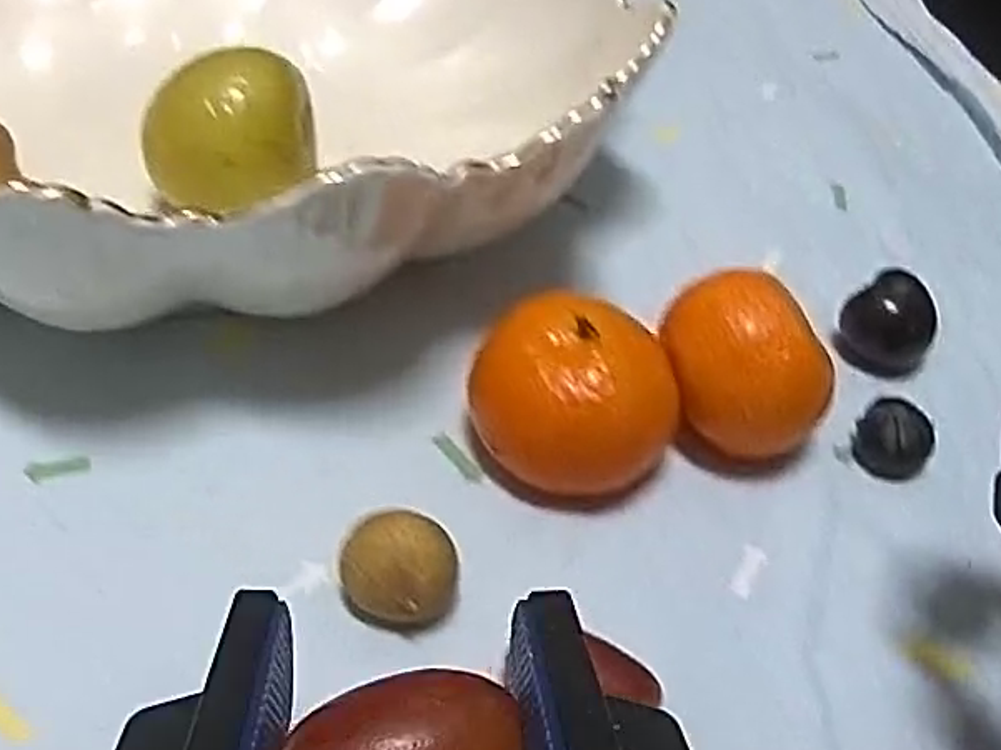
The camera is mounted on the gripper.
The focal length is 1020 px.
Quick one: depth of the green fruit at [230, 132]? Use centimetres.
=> 24.4
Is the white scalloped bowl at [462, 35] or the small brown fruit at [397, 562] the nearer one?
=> small brown fruit
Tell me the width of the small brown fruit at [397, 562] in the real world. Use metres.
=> 0.022
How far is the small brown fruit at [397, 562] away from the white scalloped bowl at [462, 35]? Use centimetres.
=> 22.1
